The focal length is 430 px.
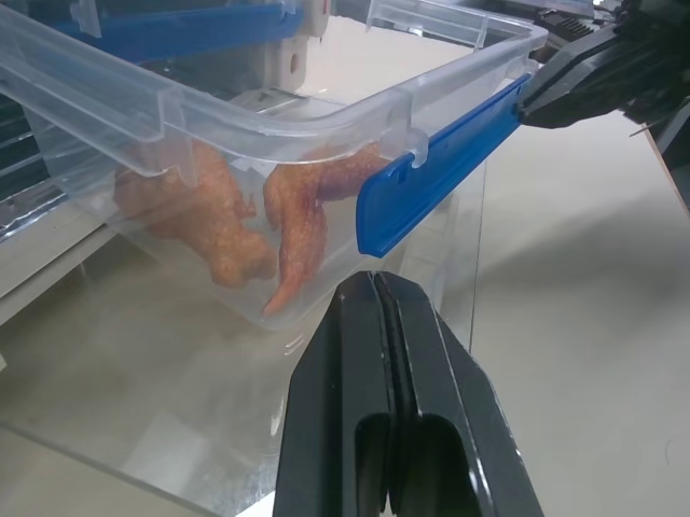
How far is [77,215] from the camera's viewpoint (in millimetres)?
155

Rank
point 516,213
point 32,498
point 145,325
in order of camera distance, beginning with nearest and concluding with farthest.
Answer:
point 32,498, point 145,325, point 516,213

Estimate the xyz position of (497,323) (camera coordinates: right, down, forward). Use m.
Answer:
(0.072, 0.030, 0.201)

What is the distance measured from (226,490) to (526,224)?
22.5cm

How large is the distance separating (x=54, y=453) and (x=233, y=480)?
2.20 inches

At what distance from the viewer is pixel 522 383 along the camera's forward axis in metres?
0.18

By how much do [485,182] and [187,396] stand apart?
238 mm

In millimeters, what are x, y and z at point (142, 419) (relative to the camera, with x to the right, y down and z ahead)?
(-68, 53, 141)

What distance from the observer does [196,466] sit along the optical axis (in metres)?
0.13

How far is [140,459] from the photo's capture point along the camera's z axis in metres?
0.13

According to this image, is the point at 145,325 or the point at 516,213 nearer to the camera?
the point at 145,325

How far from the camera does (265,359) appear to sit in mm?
161

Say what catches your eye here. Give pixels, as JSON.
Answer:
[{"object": "container", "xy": [216, 162]}]

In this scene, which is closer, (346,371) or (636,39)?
(346,371)

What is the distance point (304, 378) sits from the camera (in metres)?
0.06

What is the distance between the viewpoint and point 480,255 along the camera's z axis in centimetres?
23.6

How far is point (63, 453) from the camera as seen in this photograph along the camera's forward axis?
130 millimetres
